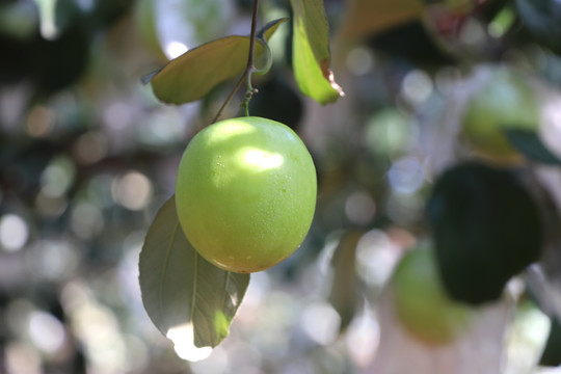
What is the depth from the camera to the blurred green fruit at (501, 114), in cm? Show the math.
Edge pixels: (500, 67), (500, 161)
Physical span parallel to the image plane ≈ 5.0 cm
Span in pixels = 161 − 67 = 94 px
Focal length ≈ 1360 px
Depth = focal length × physical span / span in pixels = 1360 × 5.0 / 94 = 72.3 cm
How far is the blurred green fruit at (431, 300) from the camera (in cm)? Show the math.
Edge pixels: (401, 260), (452, 339)
Physical span parallel to the image plane ≈ 4.8 cm
Span in pixels = √((452 − 401)² + (339 − 260)²) = 94 px
Depth = focal length × physical span / span in pixels = 1360 × 4.8 / 94 = 69.4 cm
